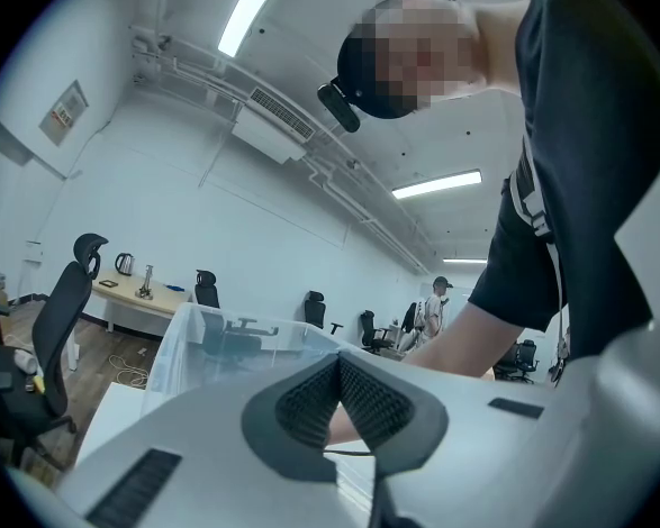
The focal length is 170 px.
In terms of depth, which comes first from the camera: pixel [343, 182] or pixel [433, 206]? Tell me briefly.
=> Out of pixel [343, 182] and pixel [433, 206], closest to the camera is pixel [343, 182].
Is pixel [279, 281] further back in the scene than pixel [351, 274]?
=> No.
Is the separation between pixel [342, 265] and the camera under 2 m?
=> No.
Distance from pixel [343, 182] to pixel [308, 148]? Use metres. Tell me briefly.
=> Between pixel [308, 148] and pixel [343, 182], the distance is 0.97 m.
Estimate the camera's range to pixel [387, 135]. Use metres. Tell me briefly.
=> The range from the camera to pixel [387, 135] is 2.22 m.
